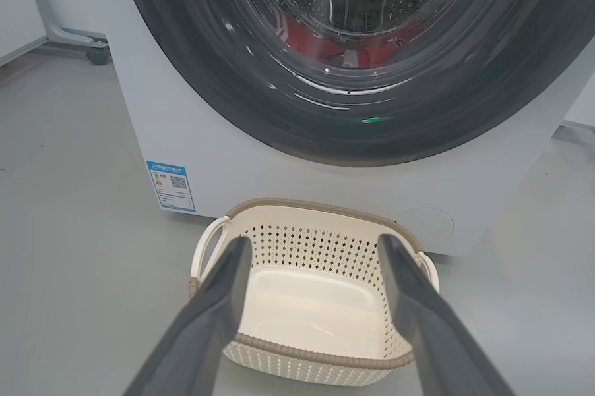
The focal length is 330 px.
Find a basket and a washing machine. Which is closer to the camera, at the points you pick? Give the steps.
Basket: pixel (317, 337), depth ≈ 47.6 cm
Washing machine: pixel (358, 83), depth ≈ 38.8 cm
Comparison: 38.8 < 47.6
Answer: washing machine
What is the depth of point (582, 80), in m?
0.352
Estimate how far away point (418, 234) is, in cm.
55.2
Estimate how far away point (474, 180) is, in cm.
45.8
